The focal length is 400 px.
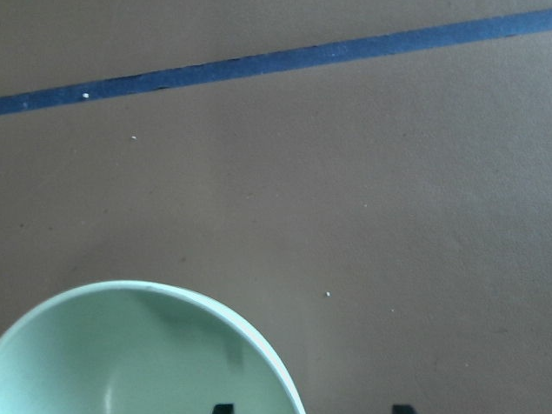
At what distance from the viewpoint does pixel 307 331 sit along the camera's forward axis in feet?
0.630

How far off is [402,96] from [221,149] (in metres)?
0.091

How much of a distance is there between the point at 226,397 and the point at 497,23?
8.43 inches

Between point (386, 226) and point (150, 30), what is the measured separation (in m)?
0.155

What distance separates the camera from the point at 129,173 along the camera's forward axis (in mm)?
206

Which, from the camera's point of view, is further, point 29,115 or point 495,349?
point 29,115

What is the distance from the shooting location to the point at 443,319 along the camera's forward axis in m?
0.185

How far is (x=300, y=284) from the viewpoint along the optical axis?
0.634ft

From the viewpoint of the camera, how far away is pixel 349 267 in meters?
0.191

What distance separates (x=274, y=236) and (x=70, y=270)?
0.352ft

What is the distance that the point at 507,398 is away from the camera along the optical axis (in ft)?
0.591

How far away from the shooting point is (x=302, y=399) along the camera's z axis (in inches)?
7.56

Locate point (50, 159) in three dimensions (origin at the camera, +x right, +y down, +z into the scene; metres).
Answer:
(-0.118, -0.025, 0.211)

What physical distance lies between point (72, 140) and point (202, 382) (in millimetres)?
139

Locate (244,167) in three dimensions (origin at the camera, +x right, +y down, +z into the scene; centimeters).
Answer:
(-1.5, -2.0, 19.9)

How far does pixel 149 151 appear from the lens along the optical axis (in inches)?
8.07

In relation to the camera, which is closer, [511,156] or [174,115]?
[511,156]

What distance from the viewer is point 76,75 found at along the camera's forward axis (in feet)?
0.693

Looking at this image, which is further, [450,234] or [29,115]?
[29,115]

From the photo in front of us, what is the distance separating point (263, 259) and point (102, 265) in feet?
0.274

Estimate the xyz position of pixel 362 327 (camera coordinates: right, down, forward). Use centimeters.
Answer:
(4.0, 5.7, 18.9)
